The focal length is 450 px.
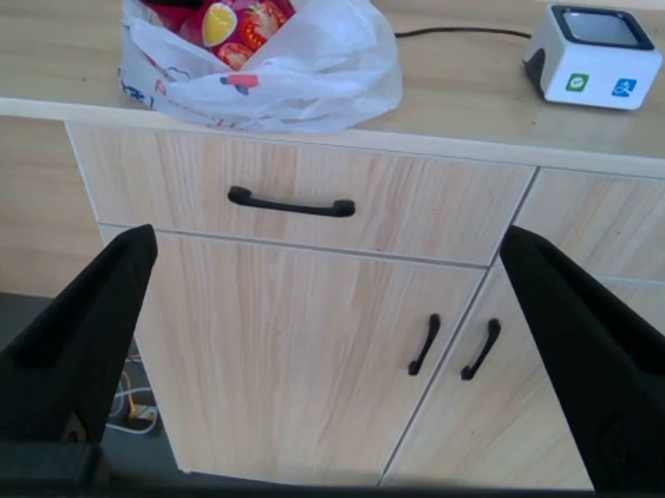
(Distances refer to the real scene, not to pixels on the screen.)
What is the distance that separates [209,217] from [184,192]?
39 millimetres

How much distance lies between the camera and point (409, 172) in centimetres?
44.2

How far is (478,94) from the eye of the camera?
0.49 metres

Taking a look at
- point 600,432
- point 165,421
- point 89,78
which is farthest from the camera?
point 165,421

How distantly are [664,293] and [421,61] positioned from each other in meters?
0.38

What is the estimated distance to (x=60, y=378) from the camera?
0.08 metres

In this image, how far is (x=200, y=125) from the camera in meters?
0.40

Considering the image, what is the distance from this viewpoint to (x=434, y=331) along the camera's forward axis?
58.4 cm

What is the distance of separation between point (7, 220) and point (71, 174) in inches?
10.91

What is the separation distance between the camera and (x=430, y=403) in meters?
0.72

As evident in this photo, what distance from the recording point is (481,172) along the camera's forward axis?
0.44 metres

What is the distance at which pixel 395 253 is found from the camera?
51.4 centimetres

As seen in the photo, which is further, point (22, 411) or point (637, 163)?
point (637, 163)

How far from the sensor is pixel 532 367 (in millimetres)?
644

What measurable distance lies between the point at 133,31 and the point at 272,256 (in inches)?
10.46

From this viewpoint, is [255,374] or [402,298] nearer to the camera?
[402,298]

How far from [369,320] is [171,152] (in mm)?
321

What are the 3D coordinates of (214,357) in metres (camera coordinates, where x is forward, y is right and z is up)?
(0.676, -0.180, -0.167)

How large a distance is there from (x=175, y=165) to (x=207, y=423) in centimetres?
56.5

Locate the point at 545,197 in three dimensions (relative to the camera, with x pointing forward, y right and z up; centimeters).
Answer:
(45.5, 20.7, 5.0)

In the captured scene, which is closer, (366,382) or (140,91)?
(140,91)

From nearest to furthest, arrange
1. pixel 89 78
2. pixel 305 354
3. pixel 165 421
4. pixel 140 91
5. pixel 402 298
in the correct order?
pixel 140 91 < pixel 89 78 < pixel 402 298 < pixel 305 354 < pixel 165 421

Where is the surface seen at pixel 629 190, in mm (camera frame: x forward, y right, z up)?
(446, 280, 55)
